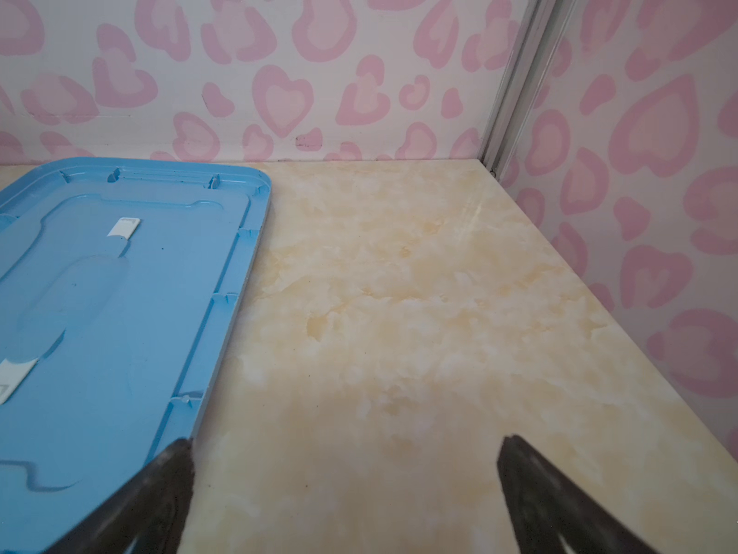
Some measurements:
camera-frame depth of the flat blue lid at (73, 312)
20.2 centimetres

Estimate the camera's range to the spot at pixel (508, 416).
19.9 centimetres

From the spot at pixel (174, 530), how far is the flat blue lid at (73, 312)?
20.2 centimetres

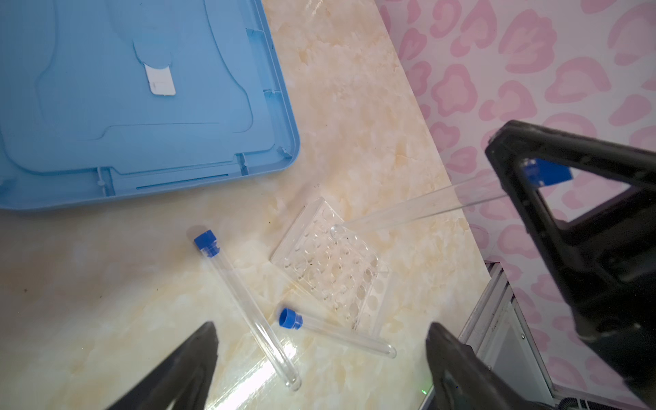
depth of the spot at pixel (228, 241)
21.7 centimetres

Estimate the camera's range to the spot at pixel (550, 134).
10.0 centimetres

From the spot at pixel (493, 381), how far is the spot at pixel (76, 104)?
28.3 centimetres

